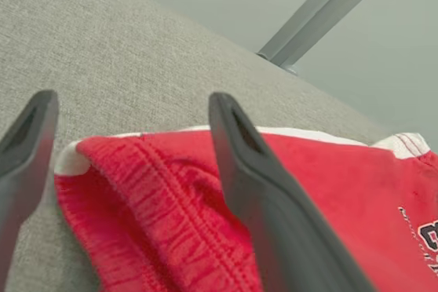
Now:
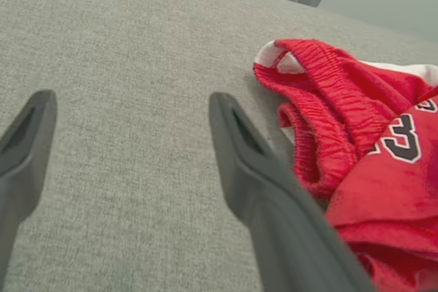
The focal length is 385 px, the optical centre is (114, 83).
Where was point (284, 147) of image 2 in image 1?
out of view
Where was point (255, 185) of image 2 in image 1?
on the gripper
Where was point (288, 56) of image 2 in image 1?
hidden
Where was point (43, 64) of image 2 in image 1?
out of view
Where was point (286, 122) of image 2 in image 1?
out of view
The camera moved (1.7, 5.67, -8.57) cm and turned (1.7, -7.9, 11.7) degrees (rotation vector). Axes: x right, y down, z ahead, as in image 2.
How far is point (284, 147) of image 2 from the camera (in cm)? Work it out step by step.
Match in image 1: out of view, so can't triangulate
Depth ≈ 21.6 cm
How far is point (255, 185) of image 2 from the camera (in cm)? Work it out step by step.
Match in image 1: it moves with the camera, so can't triangulate
Depth ≈ 7.7 cm
